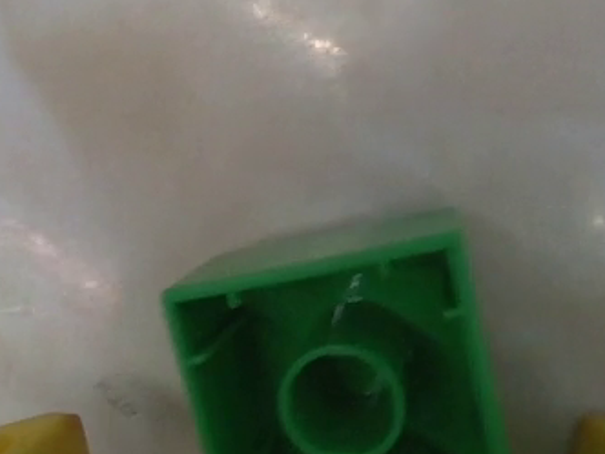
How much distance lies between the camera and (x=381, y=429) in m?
0.079

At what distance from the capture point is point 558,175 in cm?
8.8

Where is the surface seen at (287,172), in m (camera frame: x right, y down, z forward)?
(-0.002, -0.007, 0.095)

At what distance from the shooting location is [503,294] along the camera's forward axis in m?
0.092

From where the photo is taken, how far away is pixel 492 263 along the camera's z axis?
3.62 inches

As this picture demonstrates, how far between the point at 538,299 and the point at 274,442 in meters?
0.038

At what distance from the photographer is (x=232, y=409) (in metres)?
0.084

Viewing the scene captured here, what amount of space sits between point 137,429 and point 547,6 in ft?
0.264

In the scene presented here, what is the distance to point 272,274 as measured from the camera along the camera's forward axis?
0.074 m

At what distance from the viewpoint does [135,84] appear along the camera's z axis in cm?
9.7

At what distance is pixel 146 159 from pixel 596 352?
65 millimetres

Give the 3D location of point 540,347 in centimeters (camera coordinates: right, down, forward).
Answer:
(3.1, 1.5, 9.3)

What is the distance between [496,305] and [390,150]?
0.024 m

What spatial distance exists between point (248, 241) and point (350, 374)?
0.022 meters

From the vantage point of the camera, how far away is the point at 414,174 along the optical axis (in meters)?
0.092

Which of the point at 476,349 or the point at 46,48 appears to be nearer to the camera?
the point at 476,349

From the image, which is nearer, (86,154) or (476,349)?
(476,349)

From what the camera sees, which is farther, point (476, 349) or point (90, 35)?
point (90, 35)

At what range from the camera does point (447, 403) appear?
8.6cm

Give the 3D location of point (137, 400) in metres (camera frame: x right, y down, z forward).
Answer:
(-0.024, 0.025, 0.105)
